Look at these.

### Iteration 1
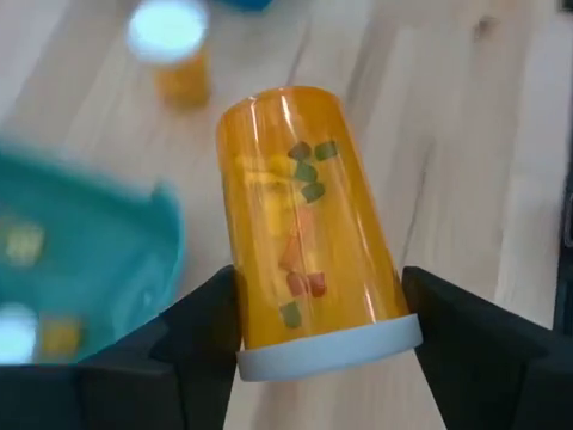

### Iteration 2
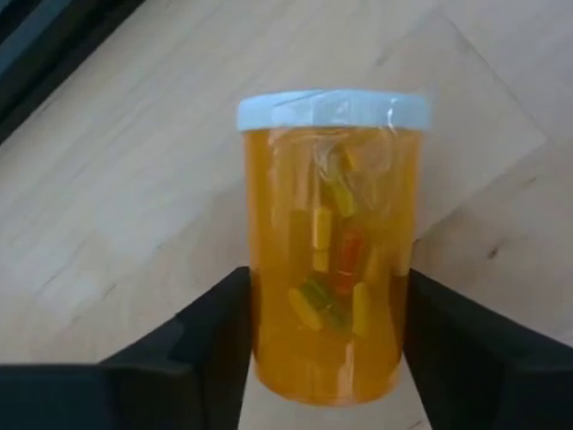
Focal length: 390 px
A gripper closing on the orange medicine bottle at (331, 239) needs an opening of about thirty-eight millimetres.
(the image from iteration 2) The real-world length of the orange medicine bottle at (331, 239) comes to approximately sixty-seven millimetres.
